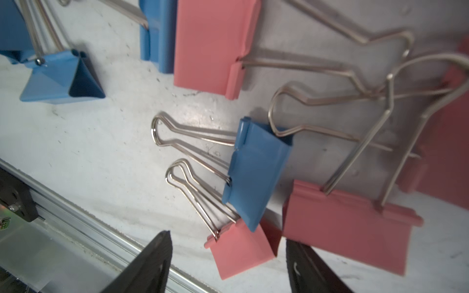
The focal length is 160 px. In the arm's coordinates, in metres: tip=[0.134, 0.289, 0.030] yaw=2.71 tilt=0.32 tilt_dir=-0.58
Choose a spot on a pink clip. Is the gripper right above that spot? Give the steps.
Pink clip: pixel (243, 253)
Spot straight below the gripper: (234, 225)
Gap right in the image ~ 0.008 m
Gap up in the image ~ -0.014 m
Image right, in the arm's axes = (cos(yaw), sin(yaw)) = (cos(2.71), sin(2.71)) = (-0.908, 0.418)
Image up, in the arm's axes = (-sin(yaw), cos(yaw)) = (-0.418, -0.908)
Move = gap right * image right + gap up * image up = 0.008 * (-0.908, 0.418) + (-0.014) * (-0.418, -0.908) = (-0.001, 0.016) m
Goal = tip + move = (0.134, 0.289) + (-0.001, 0.016) = (0.133, 0.305) m
Length of the move = sqrt((-0.001)**2 + 0.016**2) = 0.016 m
Lined up (within 0.02 m)? 0.016 < 0.02, so yes
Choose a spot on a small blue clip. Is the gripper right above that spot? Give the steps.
Small blue clip: pixel (256, 172)
Spot straight below the gripper: (234, 225)
Gap right in the image ~ 0.012 m
Gap up in the image ~ 0.044 m
Image right, in the arm's axes = (cos(yaw), sin(yaw)) = (cos(2.71), sin(2.71)) = (-0.908, 0.418)
Image up, in the arm's axes = (-sin(yaw), cos(yaw)) = (-0.418, -0.908)
Move = gap right * image right + gap up * image up = 0.012 * (-0.908, 0.418) + 0.044 * (-0.418, -0.908) = (-0.029, -0.035) m
Goal = tip + move = (0.134, 0.289) + (-0.029, -0.035) = (0.105, 0.254) m
Length of the move = sqrt((-0.029)**2 + (-0.035)**2) = 0.045 m
Lined up (within 0.02 m)? 0.045 >= 0.02, so no
